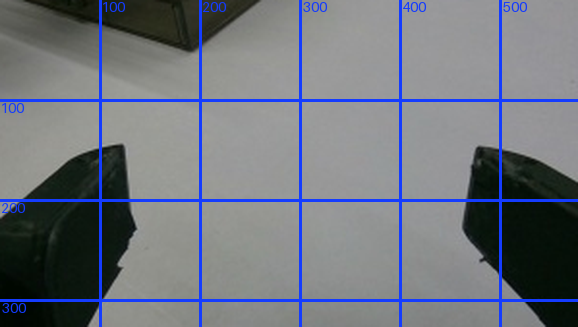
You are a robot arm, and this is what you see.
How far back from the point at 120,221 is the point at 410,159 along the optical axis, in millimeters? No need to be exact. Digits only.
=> 118
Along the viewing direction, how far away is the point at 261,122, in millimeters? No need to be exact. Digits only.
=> 224
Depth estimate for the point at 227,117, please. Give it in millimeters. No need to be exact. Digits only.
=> 228
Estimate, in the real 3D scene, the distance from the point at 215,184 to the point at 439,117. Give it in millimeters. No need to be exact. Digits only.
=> 121
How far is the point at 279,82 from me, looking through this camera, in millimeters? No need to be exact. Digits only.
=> 249
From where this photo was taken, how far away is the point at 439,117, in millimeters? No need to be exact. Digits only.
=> 223
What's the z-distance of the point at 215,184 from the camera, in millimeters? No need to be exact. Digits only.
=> 195
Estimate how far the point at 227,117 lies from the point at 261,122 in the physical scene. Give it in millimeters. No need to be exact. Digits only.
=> 20
